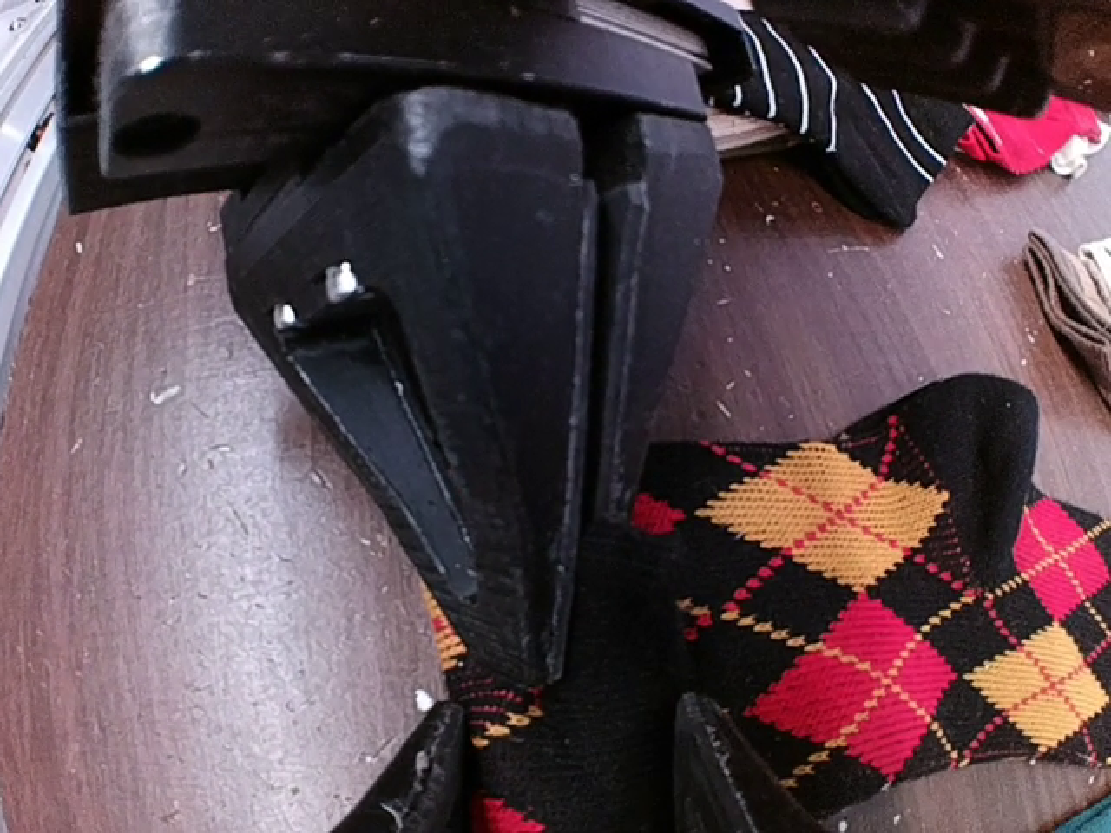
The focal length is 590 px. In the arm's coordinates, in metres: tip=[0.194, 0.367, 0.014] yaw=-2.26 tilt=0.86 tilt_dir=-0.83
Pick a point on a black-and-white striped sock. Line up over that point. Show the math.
Black-and-white striped sock: at (834, 124)
Where the gripper would land: (573, 729)
Offset right in the image ≈ 0.082 m
Offset up in the image ≈ 0.153 m
Image right, in the arm's axes = (cos(yaw), sin(yaw)) = (cos(-2.26), sin(-2.26)) = (-0.636, -0.772)
Image up, in the arm's axes = (-sin(yaw), cos(yaw)) = (0.772, -0.636)
Move = offset right × image right + offset up × image up = 0.082 × (-0.636, -0.772) + 0.153 × (0.772, -0.636) = (0.066, -0.161) m
Target = tip + move = (0.194, 0.367) + (0.066, -0.161) = (0.260, 0.206) m
Length of the move = √(0.066² + (-0.161)²) = 0.174 m
Lined up already (within 0.02 m)? 0.174 ≥ 0.02, so no
